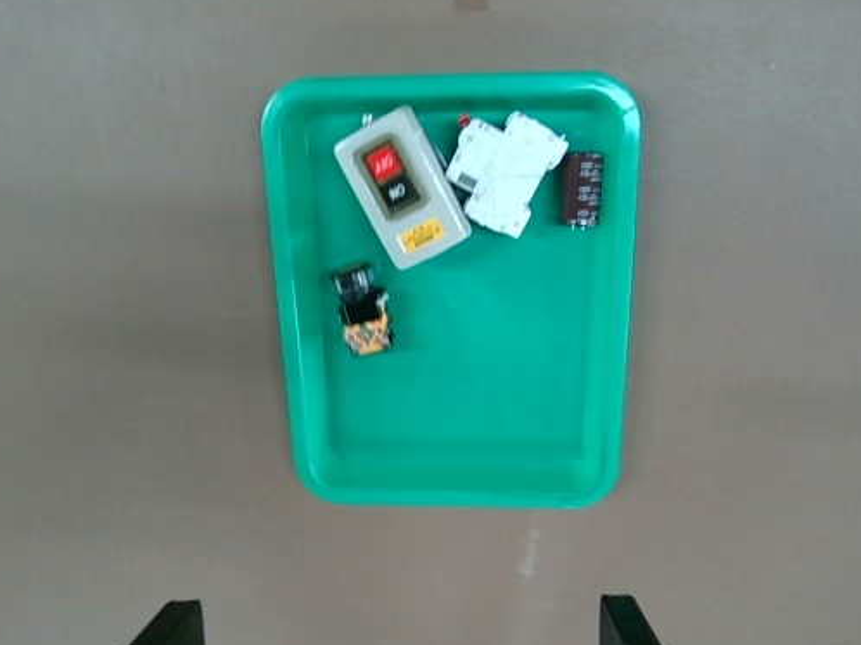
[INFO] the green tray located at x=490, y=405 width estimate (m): 0.261
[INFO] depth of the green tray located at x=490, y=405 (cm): 55.3
